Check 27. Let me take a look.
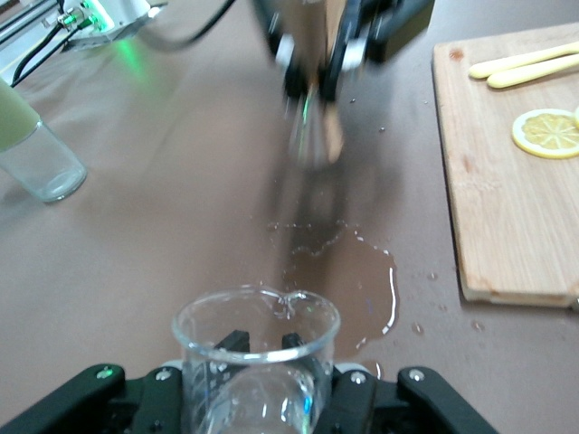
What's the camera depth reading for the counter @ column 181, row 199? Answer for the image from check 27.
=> Around 15.2 inches
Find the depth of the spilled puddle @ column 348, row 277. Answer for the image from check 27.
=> Around 10.8 inches
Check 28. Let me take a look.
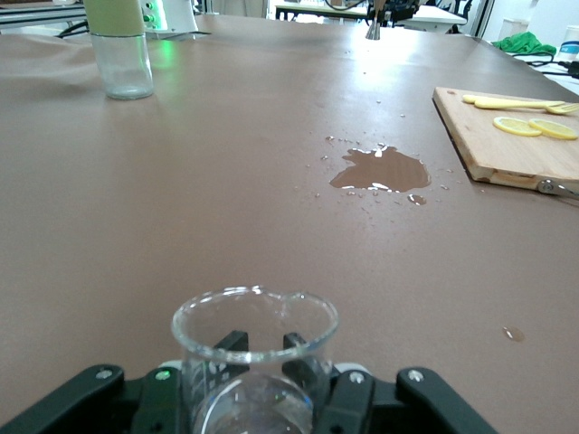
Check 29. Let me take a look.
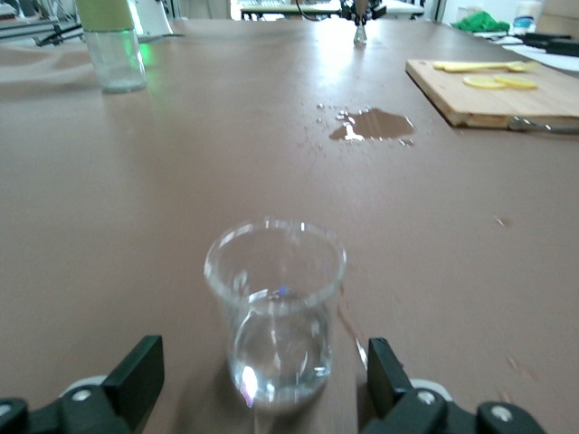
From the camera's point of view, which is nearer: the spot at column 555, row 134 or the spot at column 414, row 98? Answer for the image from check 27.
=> The spot at column 555, row 134
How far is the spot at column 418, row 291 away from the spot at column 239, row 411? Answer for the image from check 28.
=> Around 6.0 inches
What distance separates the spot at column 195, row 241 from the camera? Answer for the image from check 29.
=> Around 8.7 inches
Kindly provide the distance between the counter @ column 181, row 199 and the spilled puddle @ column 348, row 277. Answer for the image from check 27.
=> Around 8.3 inches
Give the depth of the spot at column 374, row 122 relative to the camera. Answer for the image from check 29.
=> Around 16.3 inches
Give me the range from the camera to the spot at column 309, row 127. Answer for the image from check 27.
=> Around 9.6 inches
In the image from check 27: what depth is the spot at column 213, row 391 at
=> Around 4.3 inches
